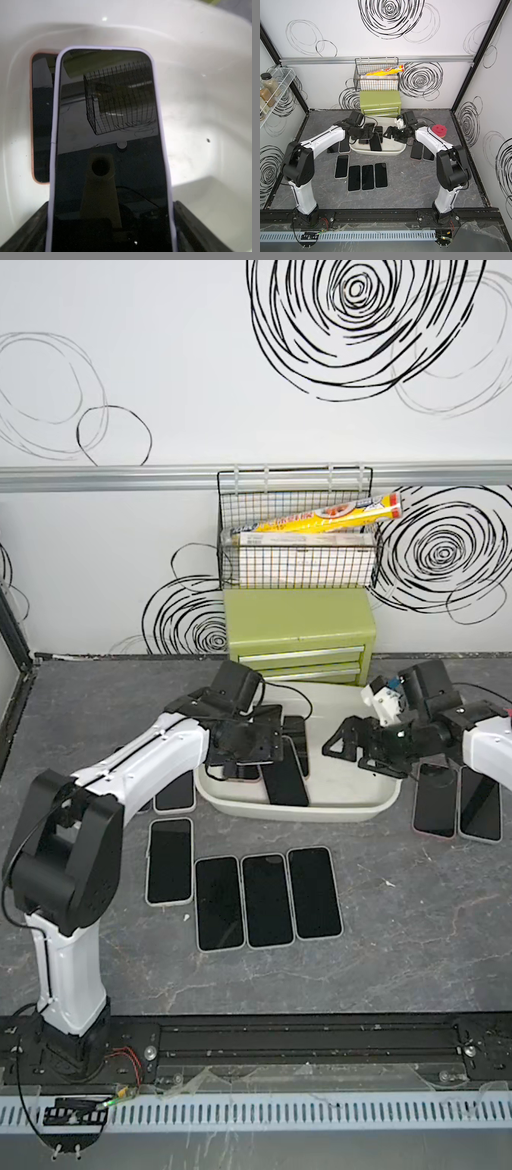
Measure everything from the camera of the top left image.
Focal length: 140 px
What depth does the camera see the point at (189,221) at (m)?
It's roughly 0.075 m from the lens.
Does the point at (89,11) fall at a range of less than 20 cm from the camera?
yes
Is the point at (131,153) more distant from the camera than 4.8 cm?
yes
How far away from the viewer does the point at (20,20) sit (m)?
Around 0.126 m.
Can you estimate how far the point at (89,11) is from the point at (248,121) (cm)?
I'd say 25.8 cm.
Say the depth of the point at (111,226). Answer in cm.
The camera is 7.8 cm from the point at (111,226).
